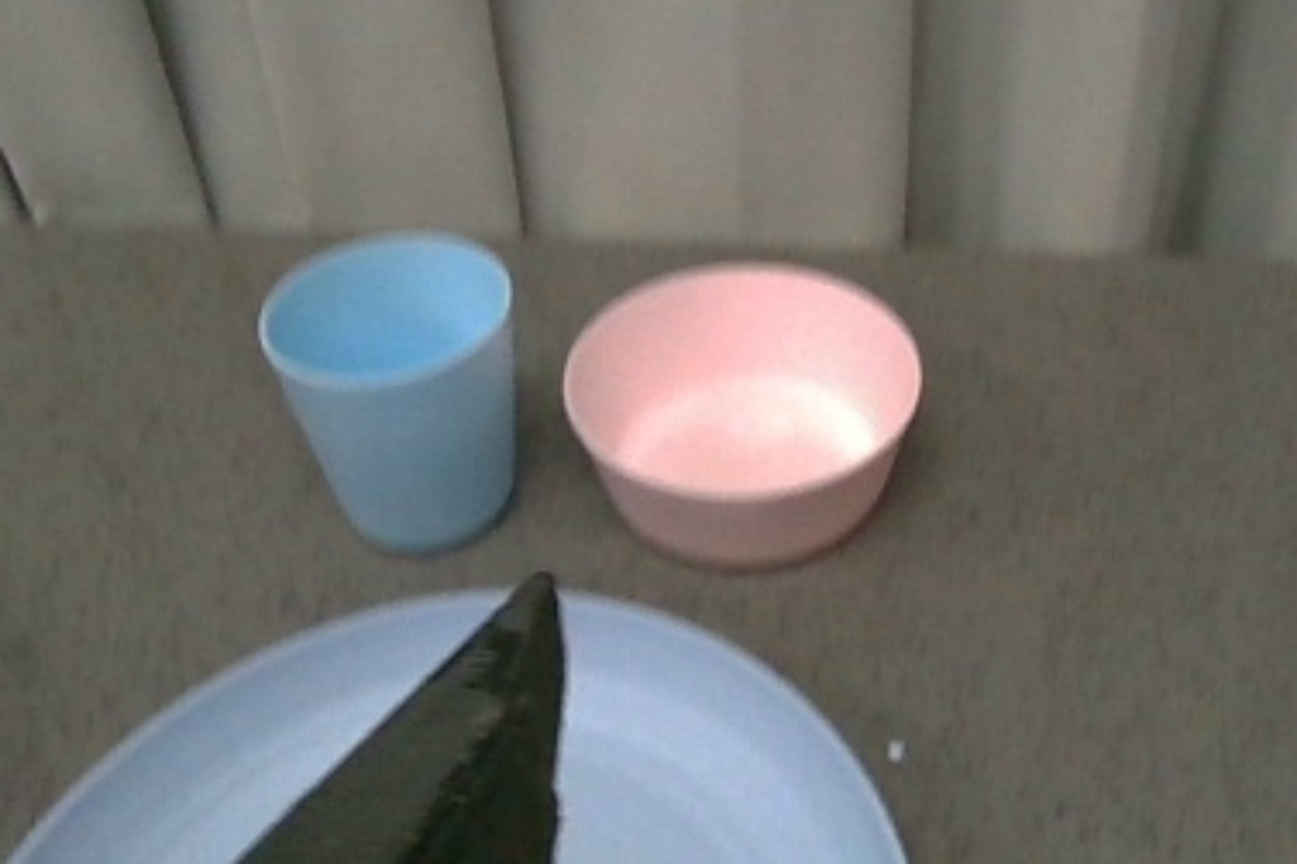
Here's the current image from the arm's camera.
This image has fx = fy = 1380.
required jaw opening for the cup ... 6.6 cm
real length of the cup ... 10.3 cm
